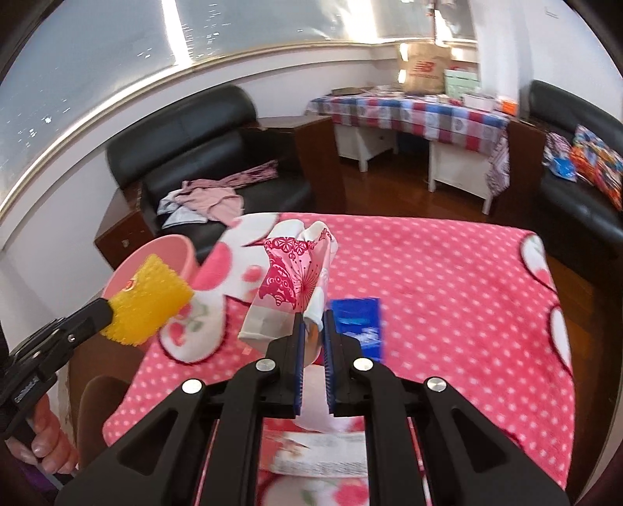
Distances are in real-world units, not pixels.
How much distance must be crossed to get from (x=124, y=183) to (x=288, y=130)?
0.800 metres

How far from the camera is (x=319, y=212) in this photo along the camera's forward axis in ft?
3.096

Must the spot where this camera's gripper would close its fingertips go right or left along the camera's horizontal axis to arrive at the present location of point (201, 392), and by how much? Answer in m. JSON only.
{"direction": "left", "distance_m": 0.036}

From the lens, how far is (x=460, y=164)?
1011 mm

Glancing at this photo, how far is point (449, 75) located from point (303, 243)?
1534 mm

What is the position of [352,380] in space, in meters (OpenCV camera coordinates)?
(0.014, 0.043, 0.075)

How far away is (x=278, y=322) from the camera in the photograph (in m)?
0.118

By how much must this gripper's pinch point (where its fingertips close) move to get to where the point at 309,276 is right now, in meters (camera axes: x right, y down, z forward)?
(-0.003, -0.025, 0.003)

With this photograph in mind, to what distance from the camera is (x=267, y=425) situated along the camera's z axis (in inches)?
7.17

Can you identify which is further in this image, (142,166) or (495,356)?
(142,166)

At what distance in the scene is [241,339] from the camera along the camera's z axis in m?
0.116

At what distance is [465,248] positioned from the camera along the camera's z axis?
0.274 metres

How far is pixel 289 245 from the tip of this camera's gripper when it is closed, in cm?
4.9

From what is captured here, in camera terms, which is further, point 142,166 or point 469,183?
point 469,183

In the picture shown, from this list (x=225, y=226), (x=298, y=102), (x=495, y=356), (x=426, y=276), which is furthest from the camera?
(x=298, y=102)

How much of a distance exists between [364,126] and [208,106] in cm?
91.0

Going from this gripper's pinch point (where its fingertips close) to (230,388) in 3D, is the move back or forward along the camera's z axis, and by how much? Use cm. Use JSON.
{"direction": "back", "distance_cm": 6.4}

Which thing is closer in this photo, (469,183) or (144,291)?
(144,291)

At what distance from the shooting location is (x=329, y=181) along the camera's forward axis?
2.982 ft

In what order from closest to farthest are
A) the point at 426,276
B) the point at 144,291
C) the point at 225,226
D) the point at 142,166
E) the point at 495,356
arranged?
the point at 144,291 → the point at 495,356 → the point at 426,276 → the point at 225,226 → the point at 142,166

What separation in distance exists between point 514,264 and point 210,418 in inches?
13.69

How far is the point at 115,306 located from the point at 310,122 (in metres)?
0.809

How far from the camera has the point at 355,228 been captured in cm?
34.2

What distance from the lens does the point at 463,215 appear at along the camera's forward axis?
107.7cm

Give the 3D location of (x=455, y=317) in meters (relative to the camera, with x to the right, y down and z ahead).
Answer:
(0.156, 0.067, 0.223)

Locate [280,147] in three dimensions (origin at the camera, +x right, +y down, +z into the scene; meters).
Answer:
(-0.123, -0.416, 0.847)

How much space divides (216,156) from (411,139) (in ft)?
4.785
